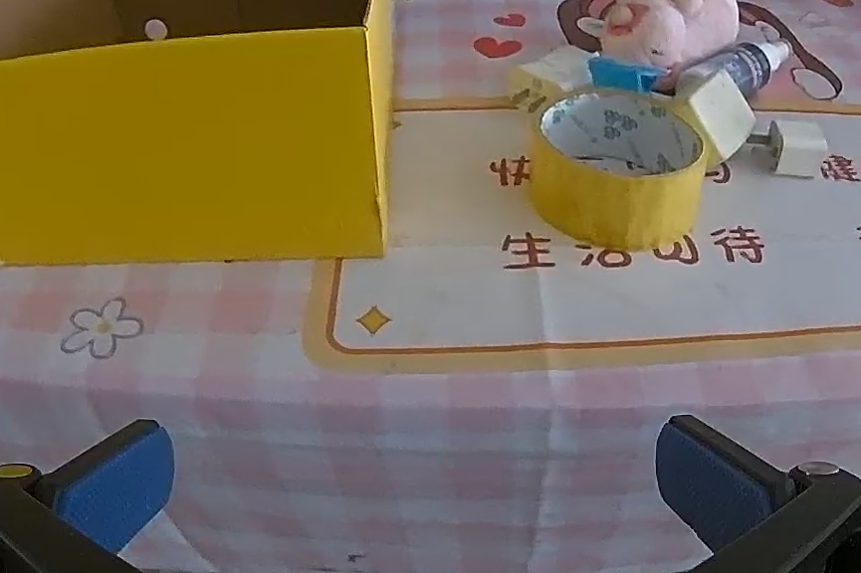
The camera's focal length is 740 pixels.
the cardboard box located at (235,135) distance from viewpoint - 30.3 centimetres.
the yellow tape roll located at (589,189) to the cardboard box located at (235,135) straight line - 16.1 centimetres.
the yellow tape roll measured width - 8.3 centimetres.
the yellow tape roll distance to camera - 33.6 centimetres.
